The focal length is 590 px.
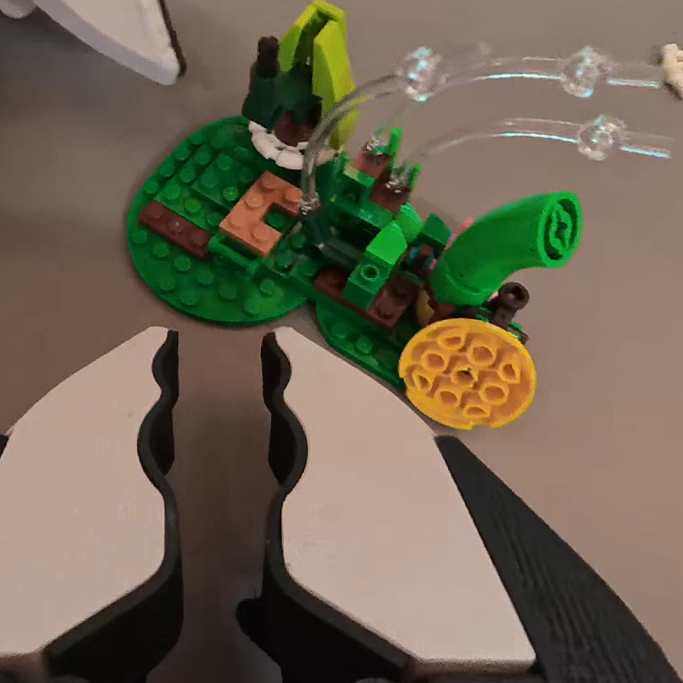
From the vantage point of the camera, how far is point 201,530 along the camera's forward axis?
0.469 ft

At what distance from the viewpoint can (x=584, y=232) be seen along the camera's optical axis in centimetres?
20.9

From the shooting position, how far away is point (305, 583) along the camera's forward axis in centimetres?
7.0

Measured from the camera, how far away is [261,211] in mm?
169

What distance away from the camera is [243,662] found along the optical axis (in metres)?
0.13

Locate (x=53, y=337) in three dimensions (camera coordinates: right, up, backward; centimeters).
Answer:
(-8.3, 0.1, -15.5)

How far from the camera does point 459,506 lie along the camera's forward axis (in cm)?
8.6

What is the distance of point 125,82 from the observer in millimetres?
200

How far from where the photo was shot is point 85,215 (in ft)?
0.57

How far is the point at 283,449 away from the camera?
0.10 m
